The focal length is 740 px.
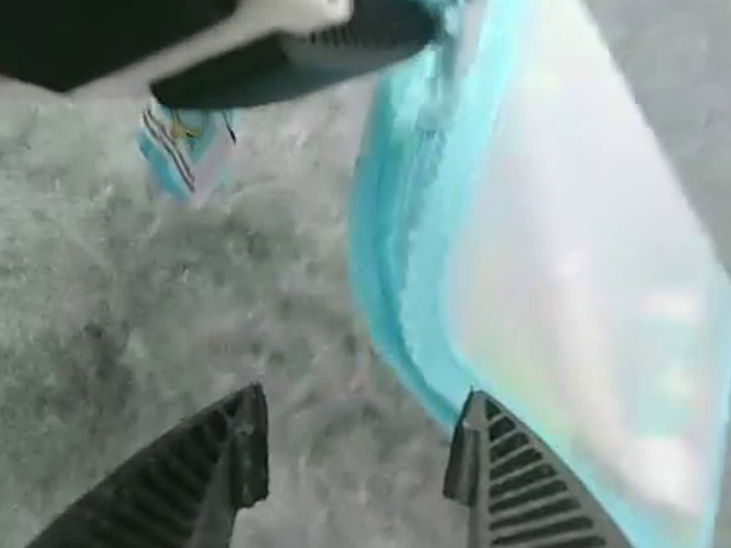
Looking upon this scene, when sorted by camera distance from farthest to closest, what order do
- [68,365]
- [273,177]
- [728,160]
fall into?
1. [728,160]
2. [273,177]
3. [68,365]

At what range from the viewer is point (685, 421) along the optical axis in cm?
30.1

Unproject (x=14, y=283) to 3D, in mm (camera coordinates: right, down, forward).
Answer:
(-102, 3, 213)

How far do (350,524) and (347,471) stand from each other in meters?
0.02

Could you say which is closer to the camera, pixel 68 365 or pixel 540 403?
pixel 68 365

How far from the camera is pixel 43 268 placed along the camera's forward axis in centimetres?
21.8

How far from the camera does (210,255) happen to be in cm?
24.1

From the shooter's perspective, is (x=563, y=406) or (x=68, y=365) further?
(x=563, y=406)

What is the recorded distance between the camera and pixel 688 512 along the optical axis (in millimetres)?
283

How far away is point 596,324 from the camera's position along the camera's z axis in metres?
0.30

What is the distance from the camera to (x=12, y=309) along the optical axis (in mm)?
210

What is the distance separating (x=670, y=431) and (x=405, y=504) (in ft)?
0.40

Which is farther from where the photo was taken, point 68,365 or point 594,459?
point 594,459

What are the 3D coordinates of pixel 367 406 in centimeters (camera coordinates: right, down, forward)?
(0.1, 4.4, 24.3)

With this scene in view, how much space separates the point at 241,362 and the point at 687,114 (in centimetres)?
26.7

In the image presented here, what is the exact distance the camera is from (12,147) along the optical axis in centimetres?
22.9

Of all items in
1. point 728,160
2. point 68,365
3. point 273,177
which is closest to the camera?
point 68,365

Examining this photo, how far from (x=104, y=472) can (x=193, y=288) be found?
0.06m

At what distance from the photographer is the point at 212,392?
0.734 ft

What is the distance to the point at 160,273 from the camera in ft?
0.76

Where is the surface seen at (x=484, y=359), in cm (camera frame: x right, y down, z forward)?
(4.2, 3.0, 26.6)

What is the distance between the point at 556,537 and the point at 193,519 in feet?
0.16

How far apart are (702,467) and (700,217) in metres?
0.12
